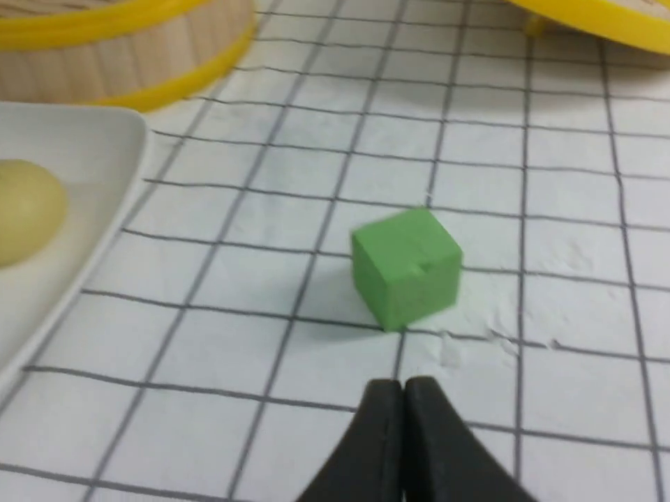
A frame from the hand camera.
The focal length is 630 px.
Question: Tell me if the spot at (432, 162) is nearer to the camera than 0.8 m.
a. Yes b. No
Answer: a. Yes

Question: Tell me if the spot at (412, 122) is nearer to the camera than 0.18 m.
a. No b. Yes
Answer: a. No

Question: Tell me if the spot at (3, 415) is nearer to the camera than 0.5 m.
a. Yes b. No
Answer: a. Yes

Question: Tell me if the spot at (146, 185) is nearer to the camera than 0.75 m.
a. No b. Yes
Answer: b. Yes

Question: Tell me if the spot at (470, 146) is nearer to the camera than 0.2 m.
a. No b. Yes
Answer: a. No

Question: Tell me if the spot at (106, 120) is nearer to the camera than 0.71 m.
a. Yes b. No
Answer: a. Yes

